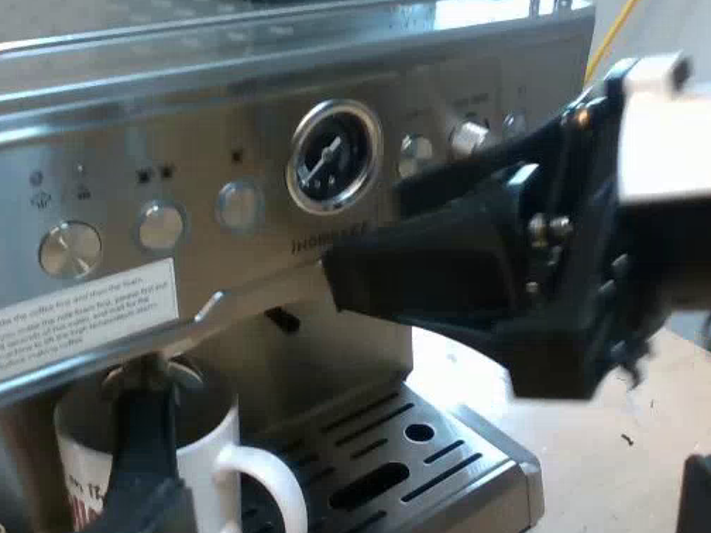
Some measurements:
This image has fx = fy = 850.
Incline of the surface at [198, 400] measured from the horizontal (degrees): 25
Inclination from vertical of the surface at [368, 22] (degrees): 73
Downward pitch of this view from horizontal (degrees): 29
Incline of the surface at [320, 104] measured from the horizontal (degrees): 84
